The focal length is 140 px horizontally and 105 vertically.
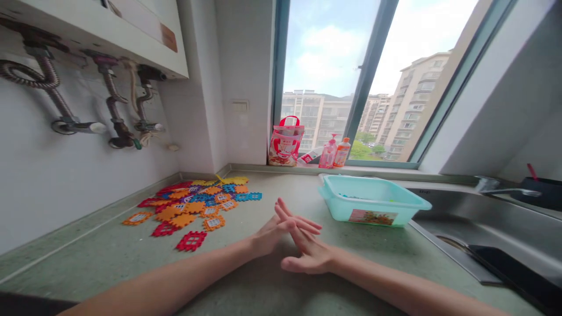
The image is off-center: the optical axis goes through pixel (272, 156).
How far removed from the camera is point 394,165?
0.856m

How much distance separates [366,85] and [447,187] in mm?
811

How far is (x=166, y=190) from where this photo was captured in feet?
1.752

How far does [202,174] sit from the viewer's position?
64.1 cm

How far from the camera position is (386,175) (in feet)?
2.425

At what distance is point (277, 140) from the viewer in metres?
0.621

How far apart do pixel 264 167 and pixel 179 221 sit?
1.565 ft

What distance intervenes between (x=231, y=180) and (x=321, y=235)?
430 mm

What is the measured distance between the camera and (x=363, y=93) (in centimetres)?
68.5

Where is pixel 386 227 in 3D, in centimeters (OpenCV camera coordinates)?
(33.5, 27.5, 39.7)

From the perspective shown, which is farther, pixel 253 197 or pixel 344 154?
pixel 344 154

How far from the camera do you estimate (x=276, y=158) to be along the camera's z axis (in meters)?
0.734

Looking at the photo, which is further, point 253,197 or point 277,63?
point 277,63

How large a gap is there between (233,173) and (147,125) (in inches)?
16.81

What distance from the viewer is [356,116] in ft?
2.398

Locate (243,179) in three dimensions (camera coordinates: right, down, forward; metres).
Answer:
(-0.135, 0.146, 0.637)

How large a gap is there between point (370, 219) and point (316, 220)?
5.97 inches

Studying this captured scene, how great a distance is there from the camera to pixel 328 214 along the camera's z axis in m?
0.436

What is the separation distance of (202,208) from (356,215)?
1.547 ft

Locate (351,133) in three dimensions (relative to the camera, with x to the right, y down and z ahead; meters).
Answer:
(0.448, -0.166, 0.764)
